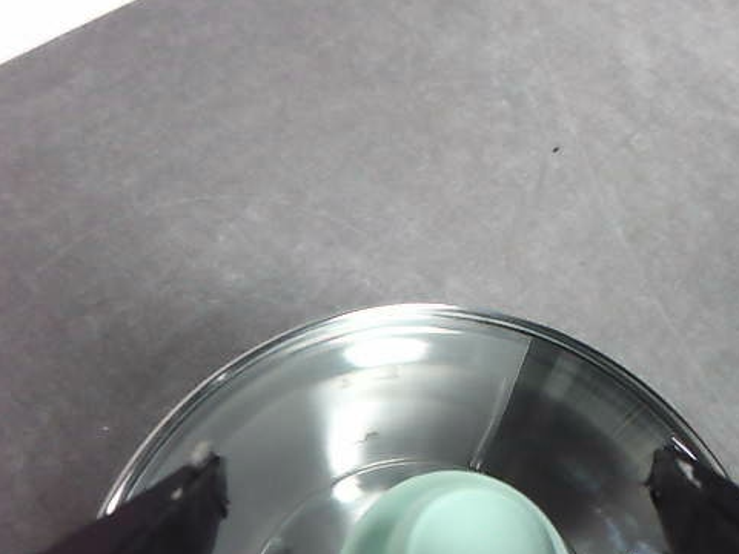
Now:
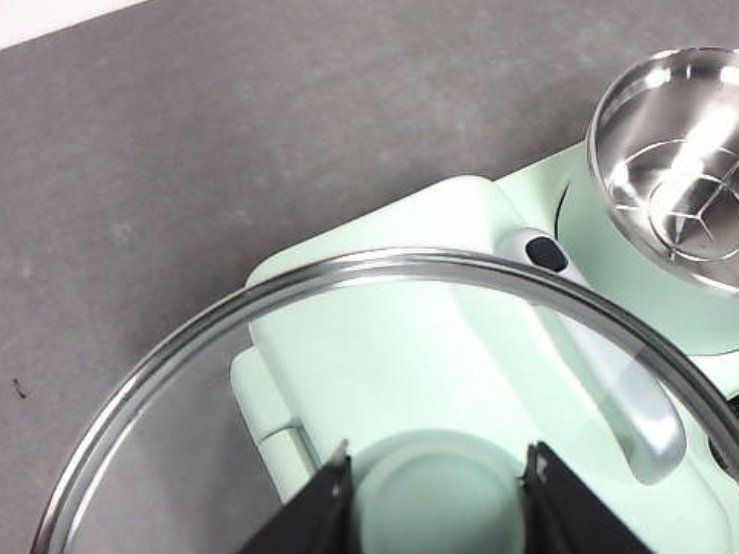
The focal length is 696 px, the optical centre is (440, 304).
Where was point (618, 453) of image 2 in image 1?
out of view
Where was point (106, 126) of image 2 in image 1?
out of view
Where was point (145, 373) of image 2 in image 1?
moved
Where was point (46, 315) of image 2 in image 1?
out of view
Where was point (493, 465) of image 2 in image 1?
moved
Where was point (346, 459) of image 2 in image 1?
on the gripper
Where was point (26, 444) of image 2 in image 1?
out of view
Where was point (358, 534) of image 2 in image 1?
on the gripper
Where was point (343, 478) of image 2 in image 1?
on the gripper
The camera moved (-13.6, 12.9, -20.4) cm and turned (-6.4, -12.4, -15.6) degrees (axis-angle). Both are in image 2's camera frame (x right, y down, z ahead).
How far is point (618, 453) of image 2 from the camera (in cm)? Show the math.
Same point in image 1: out of view, so can't triangulate
Estimated depth ≈ 34.8 cm
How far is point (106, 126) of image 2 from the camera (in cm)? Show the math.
Same point in image 1: out of view, so can't triangulate
Estimated depth ≈ 52.0 cm
